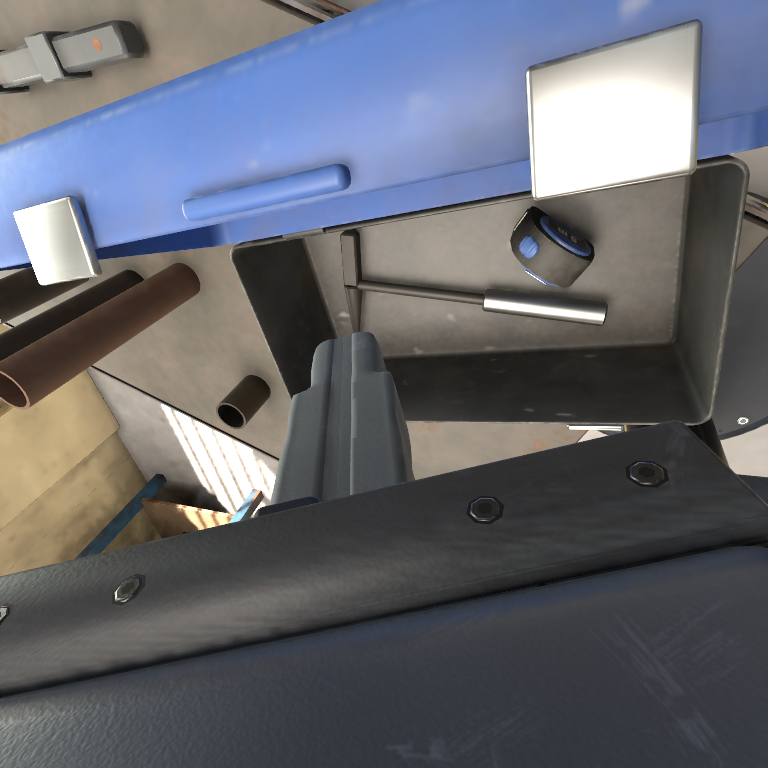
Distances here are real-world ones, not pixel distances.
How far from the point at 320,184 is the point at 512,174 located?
0.699 feet

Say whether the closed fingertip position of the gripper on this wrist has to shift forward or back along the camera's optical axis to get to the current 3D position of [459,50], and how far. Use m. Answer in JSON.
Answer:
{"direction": "back", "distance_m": 0.023}

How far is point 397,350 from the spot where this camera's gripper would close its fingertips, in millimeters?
432

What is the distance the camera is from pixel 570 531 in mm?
55

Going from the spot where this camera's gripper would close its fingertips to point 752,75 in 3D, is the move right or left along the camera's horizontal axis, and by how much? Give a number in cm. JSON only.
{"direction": "right", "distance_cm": 9.9}

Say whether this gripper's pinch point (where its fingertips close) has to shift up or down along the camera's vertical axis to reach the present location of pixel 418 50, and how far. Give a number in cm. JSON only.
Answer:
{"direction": "up", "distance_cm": 9.0}

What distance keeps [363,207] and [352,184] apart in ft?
0.726

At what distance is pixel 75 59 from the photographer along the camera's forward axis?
0.468 m

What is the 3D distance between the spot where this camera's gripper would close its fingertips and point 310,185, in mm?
60

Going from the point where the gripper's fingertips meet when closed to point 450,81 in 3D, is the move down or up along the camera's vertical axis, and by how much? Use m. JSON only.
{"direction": "up", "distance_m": 0.081}

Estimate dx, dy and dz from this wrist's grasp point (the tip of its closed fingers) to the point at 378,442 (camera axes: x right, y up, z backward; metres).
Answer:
(0.009, -0.020, 0.057)

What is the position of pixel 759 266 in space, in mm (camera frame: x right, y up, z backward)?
(705, 221, -876)

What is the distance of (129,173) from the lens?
18.8 centimetres

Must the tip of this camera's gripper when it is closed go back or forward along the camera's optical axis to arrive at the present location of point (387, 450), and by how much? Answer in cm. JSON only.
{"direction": "back", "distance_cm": 6.0}

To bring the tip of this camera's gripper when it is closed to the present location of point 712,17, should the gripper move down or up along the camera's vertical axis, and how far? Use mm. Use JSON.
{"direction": "up", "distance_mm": 80}

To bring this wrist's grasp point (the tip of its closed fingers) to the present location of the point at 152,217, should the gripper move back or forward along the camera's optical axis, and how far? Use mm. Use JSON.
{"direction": "forward", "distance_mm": 35}

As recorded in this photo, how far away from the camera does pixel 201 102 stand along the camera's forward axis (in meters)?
0.167

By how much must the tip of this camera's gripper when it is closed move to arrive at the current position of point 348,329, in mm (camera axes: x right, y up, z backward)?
(-34, 62, -435)

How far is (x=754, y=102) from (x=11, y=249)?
0.967 ft

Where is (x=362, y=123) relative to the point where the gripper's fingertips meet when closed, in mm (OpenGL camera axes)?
(4, 76, 7)
